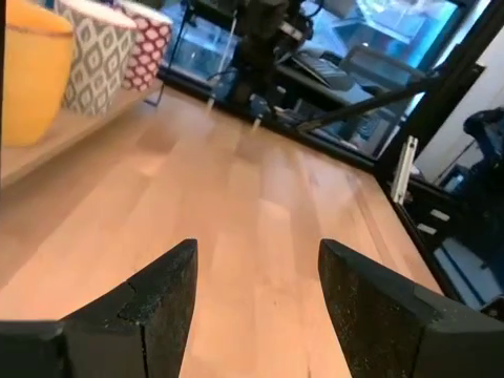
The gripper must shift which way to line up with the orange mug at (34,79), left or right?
left

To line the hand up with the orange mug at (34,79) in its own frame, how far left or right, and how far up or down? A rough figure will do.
16 cm to the left and 5 cm up

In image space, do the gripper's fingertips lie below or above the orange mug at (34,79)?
below

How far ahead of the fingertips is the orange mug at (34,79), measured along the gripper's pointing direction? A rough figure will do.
~17 cm

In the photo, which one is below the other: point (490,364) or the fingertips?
point (490,364)

